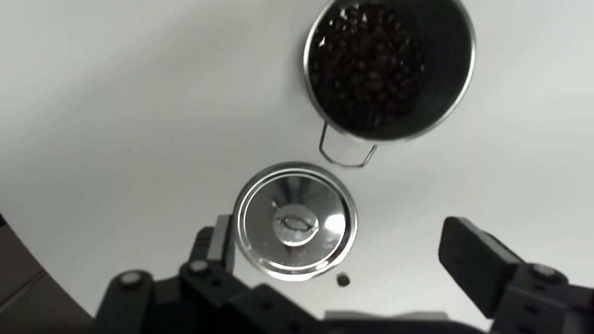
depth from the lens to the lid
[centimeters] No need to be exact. Looking through the camera, the lid is about 31 cm away.
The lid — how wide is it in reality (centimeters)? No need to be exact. A gripper closing on the lid needs an opening of about 10 cm.
